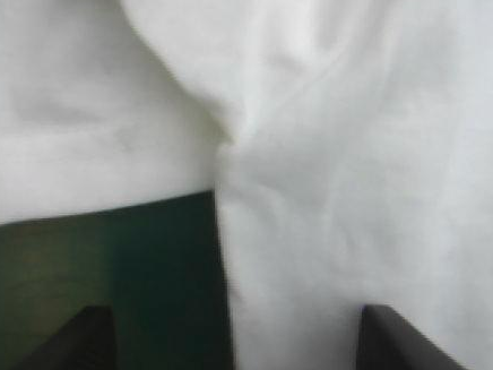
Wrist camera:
Is the white cloth at (89, 129) found on the right side of the jaws from the camera's view? Return JSON.
=> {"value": false}
How far away along the pointing direction is the white cloth at (89, 129) from the gripper fingertips (cm)? No need to be exact. Return JSON.
=> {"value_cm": 2}
